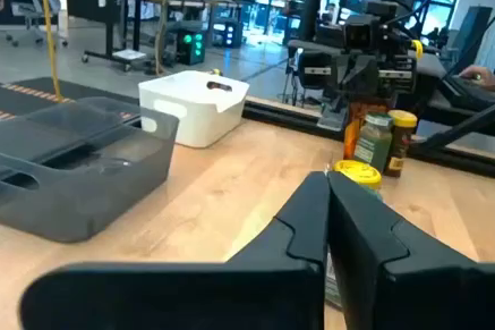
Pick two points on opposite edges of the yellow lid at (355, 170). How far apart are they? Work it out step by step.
True span ≈ 4.4 cm
Edge pixels: (339, 162), (379, 182)
Span in pixels = √((379 - 339)² + (182 - 162)²) = 45 px
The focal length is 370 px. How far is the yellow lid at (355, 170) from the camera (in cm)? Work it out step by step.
Distance from the camera = focal length · true span / span in pixels = 370 · 4.4 / 45 = 36.2 cm
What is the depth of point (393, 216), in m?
0.076
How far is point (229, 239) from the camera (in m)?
0.393
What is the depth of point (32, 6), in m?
4.540
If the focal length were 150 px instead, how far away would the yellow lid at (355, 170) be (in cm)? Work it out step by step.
Distance from the camera = focal length · true span / span in pixels = 150 · 4.4 / 45 = 14.7 cm
